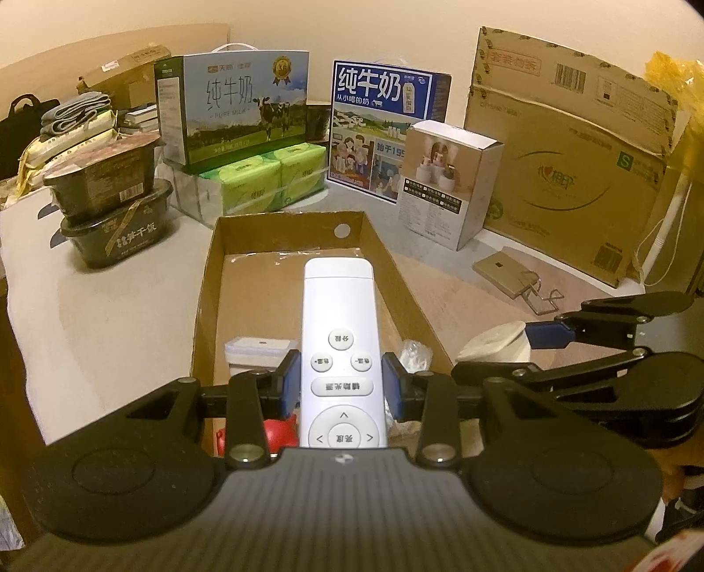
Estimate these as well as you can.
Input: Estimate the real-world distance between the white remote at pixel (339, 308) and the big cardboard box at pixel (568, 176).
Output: 53.6 cm
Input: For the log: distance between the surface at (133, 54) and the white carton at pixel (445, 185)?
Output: 139.7 cm
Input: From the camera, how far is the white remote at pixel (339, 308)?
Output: 16.5 cm
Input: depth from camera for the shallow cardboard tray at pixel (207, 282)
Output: 33.5 cm
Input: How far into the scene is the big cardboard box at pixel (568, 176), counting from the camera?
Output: 46.4 cm
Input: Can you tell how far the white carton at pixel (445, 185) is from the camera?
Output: 49.1 cm
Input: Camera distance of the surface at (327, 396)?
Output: 13.8 cm
